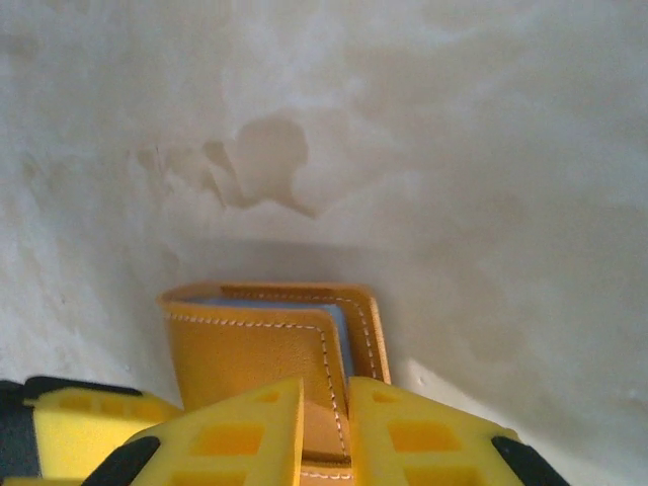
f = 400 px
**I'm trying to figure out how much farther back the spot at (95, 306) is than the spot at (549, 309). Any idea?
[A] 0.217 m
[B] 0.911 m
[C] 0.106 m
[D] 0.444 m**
[C] 0.106 m

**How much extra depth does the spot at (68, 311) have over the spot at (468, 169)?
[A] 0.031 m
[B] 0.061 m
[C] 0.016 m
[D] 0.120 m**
[D] 0.120 m

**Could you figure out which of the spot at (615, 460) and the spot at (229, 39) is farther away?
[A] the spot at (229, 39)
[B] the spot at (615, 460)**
[A] the spot at (229, 39)

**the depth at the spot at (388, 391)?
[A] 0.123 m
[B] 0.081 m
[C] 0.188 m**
[B] 0.081 m

